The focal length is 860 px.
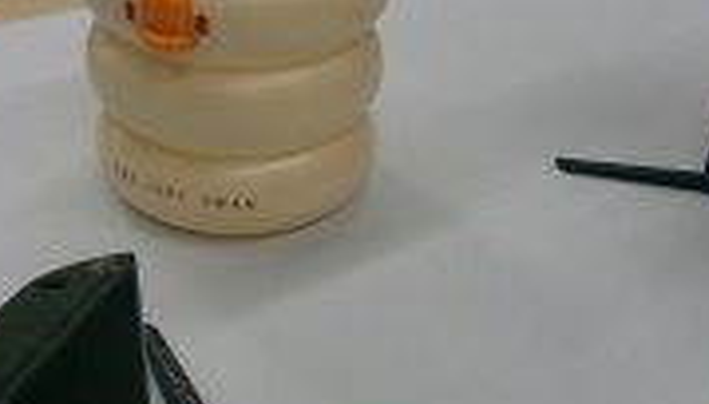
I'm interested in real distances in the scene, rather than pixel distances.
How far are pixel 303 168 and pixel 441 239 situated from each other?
5.9 cm

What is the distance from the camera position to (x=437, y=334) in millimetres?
271

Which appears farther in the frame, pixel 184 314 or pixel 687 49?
pixel 687 49

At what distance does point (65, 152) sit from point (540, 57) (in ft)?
0.817

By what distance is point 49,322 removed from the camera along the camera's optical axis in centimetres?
8.2

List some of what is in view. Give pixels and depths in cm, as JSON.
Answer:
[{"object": "cup", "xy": [231, 53], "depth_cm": 26.0}]

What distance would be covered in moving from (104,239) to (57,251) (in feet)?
0.053

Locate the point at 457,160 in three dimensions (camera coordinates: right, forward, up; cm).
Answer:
(4.4, 36.4, 1.7)

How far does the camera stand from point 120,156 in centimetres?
29.9

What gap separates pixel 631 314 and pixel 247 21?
0.157 meters

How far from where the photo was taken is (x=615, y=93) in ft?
1.410

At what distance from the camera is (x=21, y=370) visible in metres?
0.073

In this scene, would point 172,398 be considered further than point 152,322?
No

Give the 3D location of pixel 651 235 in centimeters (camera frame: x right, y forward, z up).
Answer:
(11.5, 32.7, -1.3)

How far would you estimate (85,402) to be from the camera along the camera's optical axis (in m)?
0.083

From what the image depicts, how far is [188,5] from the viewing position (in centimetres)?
25.1

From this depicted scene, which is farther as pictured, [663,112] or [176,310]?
[663,112]

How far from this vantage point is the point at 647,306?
0.952 ft
